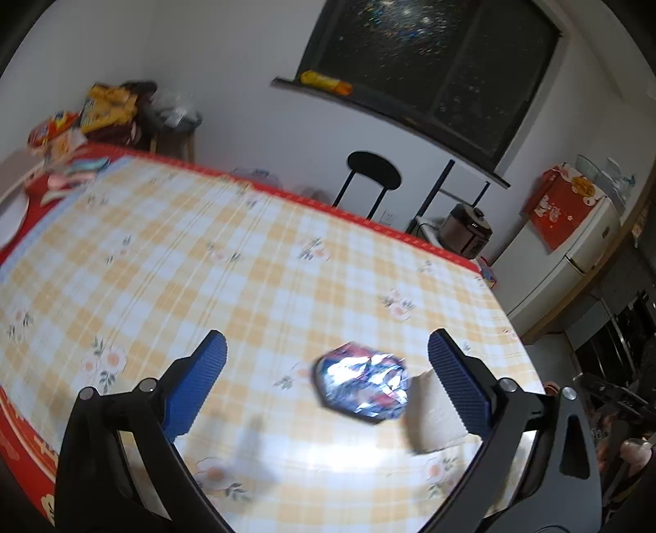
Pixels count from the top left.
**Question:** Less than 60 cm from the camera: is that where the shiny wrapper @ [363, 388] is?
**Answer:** Yes.

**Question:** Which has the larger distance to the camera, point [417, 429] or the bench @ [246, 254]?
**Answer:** bench @ [246, 254]

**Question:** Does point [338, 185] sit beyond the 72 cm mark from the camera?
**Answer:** Yes.

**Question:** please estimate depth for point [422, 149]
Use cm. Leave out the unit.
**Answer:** 123.3

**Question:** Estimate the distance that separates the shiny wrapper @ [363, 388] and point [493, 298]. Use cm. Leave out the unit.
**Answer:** 47.7

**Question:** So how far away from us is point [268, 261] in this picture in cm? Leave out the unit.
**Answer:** 40.5

